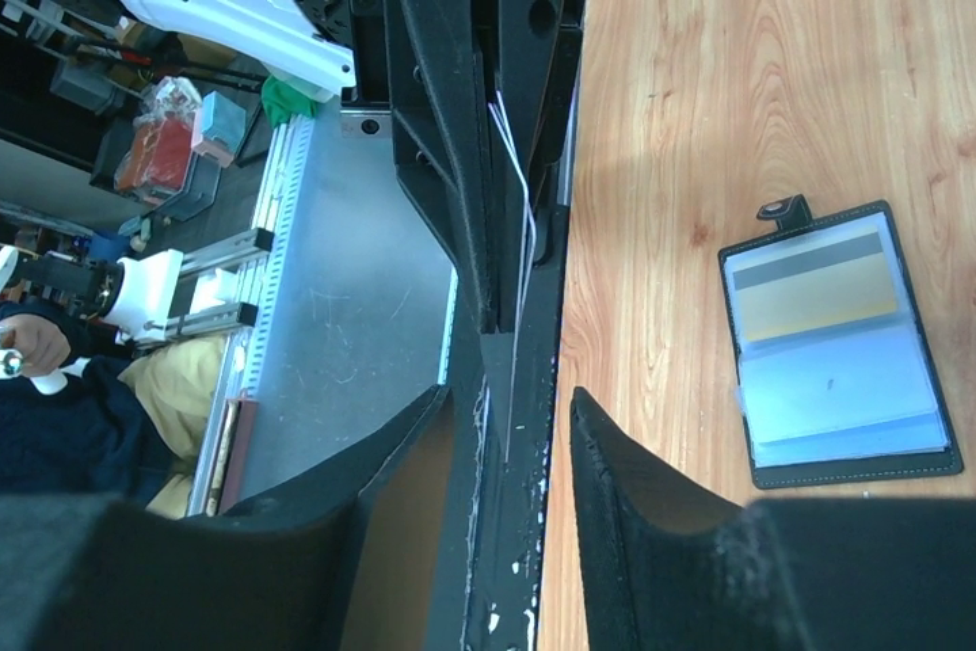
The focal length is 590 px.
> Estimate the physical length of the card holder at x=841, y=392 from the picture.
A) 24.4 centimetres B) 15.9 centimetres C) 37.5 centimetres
B)
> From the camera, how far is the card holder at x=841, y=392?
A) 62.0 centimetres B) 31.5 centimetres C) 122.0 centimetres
B)
